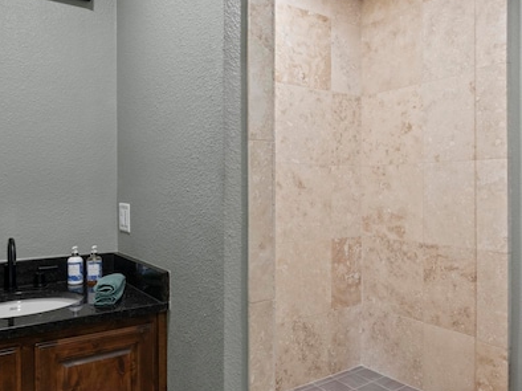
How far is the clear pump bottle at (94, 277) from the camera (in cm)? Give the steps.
Edge pixels: (94, 244), (93, 303)
Actual span ≈ 27.2 cm
Apparent span = √((94 − 93)² + (303 − 244)²) = 59 px
Focal length ≈ 440 px
Depth = focal length × actual span ÷ apparent span = 440 × 27.2 ÷ 59 = 202.8 cm
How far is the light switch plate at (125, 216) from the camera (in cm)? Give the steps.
Edge pixels: (124, 202), (125, 233)
Actual span ≈ 14.9 cm
Apparent span = √((125 − 124)² + (233 − 202)²) = 31 px
Depth = focal length × actual span ÷ apparent span = 440 × 14.9 ÷ 31 = 211.5 cm
